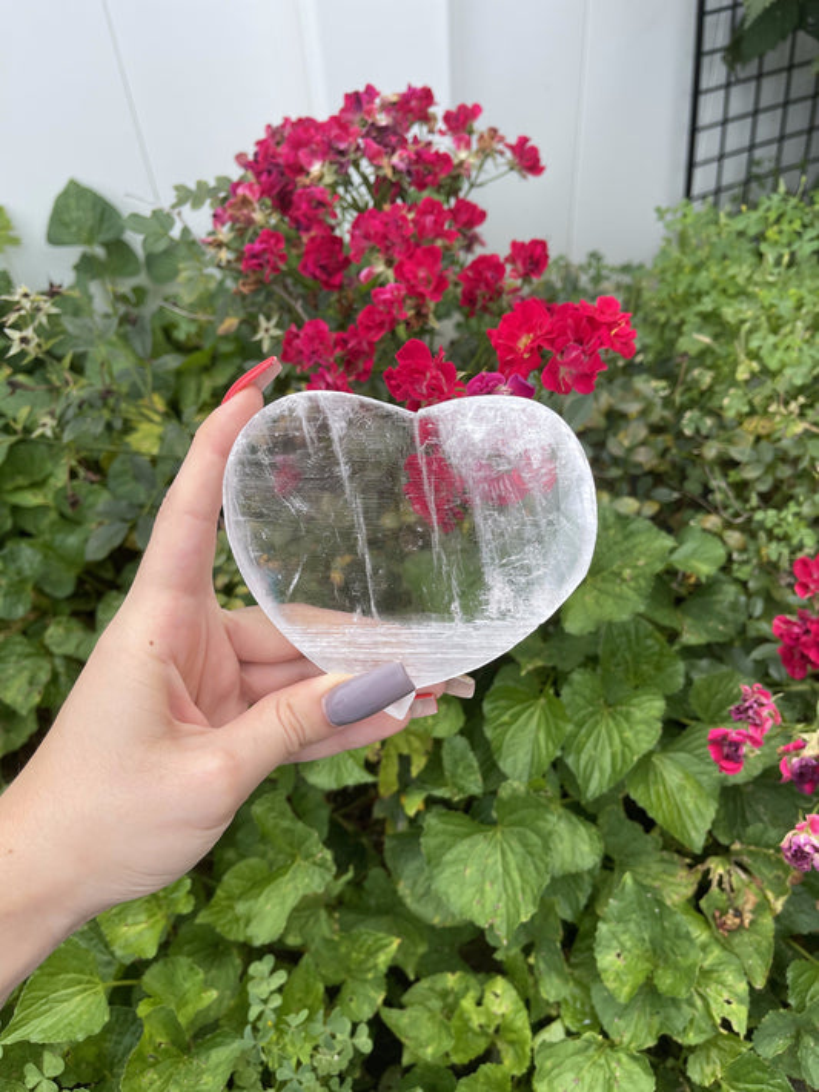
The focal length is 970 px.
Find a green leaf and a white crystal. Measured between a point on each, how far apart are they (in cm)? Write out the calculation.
Green leaf: at (490, 860), depth ~ 41.0 cm
White crystal: at (409, 526), depth ~ 32.5 cm
Difference in the image plane ~ 14.3 cm
Depth difference = 41.0 - 32.5 = 8.5 cm
Distance = sqrt(difference in the image plane**2 + depth difference**2) = sqrt(14.3**2 + 8.5**2) = 16.6 cm
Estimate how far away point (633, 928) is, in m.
0.391
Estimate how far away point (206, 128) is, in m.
0.592
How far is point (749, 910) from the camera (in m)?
0.420
